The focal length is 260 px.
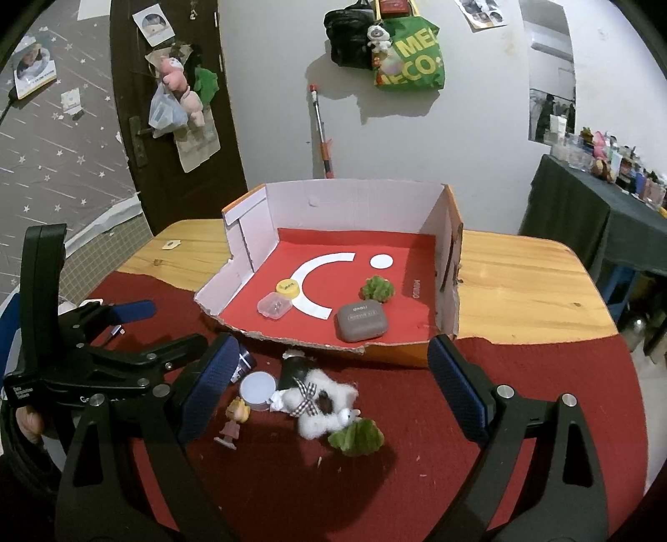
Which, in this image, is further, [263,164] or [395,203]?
[263,164]

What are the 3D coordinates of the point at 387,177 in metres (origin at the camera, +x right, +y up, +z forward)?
(0.331, 0.504, 1.389)

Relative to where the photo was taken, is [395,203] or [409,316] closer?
[409,316]

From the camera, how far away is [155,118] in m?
0.93

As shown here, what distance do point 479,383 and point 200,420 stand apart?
0.09 m

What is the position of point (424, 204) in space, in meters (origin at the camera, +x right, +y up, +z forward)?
(0.130, 0.083, 0.331)

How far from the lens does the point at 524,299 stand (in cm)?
26.7

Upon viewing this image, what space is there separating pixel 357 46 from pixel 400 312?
119.5cm

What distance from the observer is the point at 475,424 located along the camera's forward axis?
0.198ft

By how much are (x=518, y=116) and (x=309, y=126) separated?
1189mm

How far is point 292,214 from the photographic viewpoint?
40.8 centimetres

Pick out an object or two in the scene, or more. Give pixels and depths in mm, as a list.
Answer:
- green plant [357,436]: 153 mm
- fluffy white toy [323,402]: 185 mm

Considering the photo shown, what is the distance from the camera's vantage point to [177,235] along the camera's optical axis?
1.866 feet

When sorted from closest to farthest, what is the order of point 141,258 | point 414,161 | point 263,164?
1. point 141,258
2. point 414,161
3. point 263,164

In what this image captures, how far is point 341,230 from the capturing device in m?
0.40

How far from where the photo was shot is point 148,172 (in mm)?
1016

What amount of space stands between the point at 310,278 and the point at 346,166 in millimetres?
1248

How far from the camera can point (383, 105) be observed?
1.15 m
